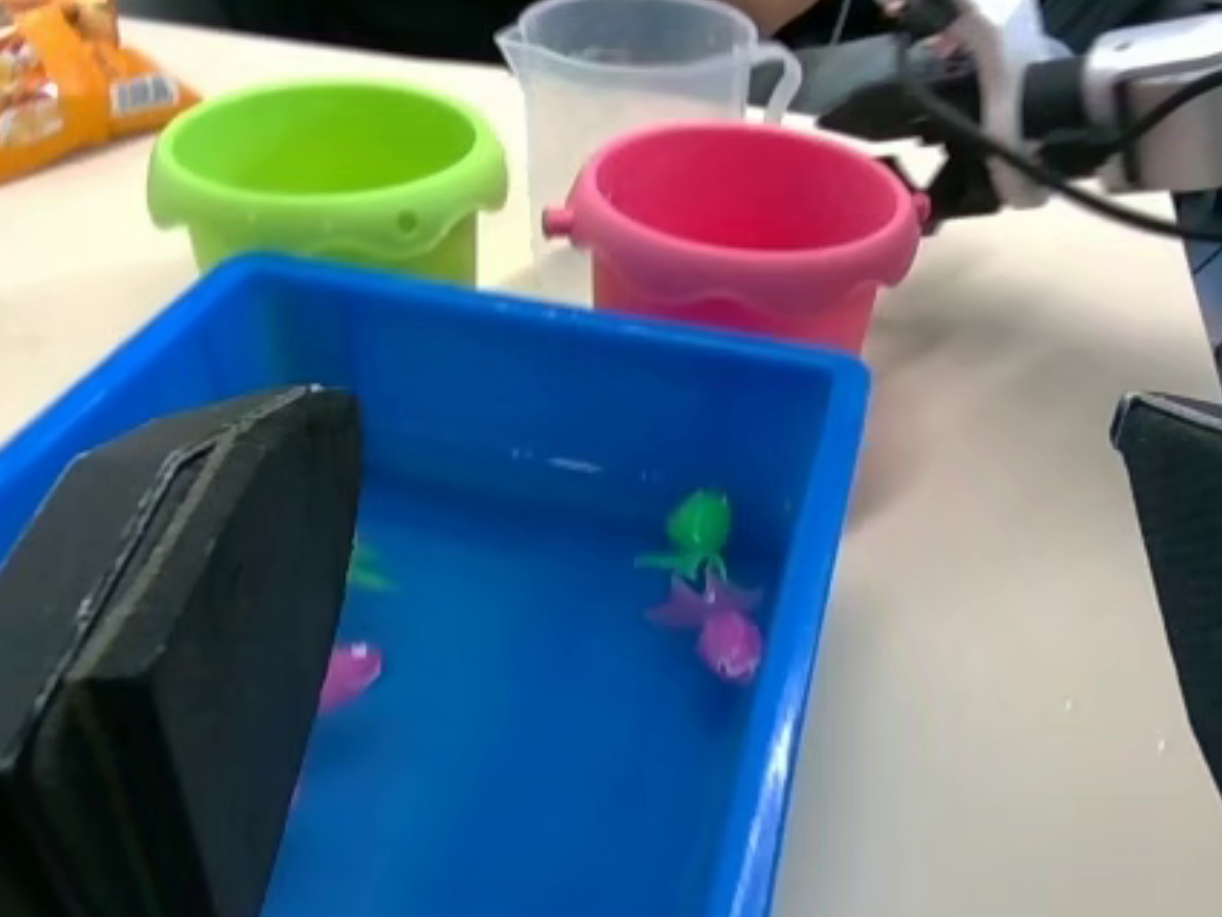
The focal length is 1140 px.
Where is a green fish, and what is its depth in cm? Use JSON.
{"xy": [701, 517], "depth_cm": 33.4}
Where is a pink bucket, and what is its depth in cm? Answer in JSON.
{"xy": [684, 249], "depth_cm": 34.7}
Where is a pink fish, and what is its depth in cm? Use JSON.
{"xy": [721, 604], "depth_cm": 32.3}
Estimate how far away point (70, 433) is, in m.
0.276
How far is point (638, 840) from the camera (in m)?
0.266
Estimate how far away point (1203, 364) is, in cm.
47.4
